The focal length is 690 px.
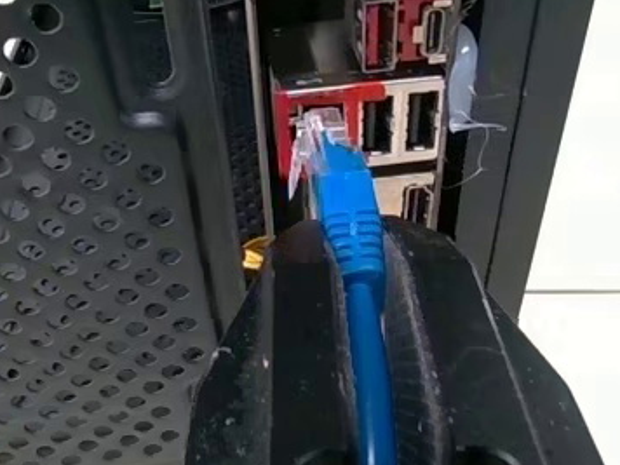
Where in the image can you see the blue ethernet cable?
[363, 338]

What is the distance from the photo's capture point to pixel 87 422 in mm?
174

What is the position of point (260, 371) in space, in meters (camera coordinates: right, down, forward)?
(-0.005, 0.013, 0.066)

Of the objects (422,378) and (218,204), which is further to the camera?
(218,204)

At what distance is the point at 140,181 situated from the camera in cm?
12.8

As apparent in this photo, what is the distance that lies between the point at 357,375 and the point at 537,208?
9.3 centimetres

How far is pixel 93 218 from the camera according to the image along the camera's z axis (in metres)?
0.132

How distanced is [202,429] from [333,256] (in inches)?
1.05

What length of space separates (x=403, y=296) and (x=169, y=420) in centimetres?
12.1

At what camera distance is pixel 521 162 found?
0.145 metres

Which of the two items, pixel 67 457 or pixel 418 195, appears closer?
pixel 418 195

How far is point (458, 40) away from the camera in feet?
0.410

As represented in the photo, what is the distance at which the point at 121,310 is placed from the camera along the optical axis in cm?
15.1

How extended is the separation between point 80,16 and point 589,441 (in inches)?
3.57

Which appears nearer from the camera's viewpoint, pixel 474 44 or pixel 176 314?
pixel 474 44

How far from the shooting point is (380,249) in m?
0.088

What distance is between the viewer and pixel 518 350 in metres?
0.069

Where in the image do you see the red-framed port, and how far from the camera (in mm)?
(310, 110), 127 mm

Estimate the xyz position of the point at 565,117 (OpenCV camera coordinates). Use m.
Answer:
(0.051, -0.023, 0.140)
